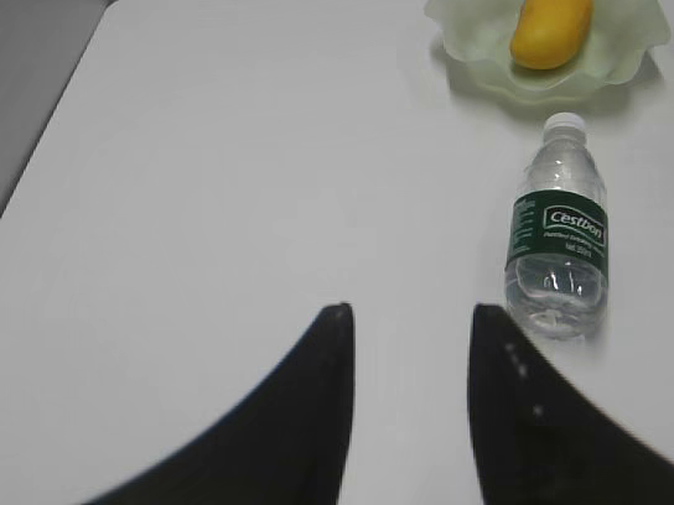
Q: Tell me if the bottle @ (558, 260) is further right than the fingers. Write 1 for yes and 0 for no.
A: 1
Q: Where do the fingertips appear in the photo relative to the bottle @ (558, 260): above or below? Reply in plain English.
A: In the photo, the fingertips are below the bottle @ (558, 260).
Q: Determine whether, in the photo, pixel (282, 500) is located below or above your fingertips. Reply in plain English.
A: In the photo, pixel (282, 500) is below the fingertips.
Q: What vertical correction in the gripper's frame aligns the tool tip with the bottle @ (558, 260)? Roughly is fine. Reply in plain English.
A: It's 9 cm down.
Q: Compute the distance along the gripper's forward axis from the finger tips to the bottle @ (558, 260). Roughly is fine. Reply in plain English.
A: Still 21 cm.
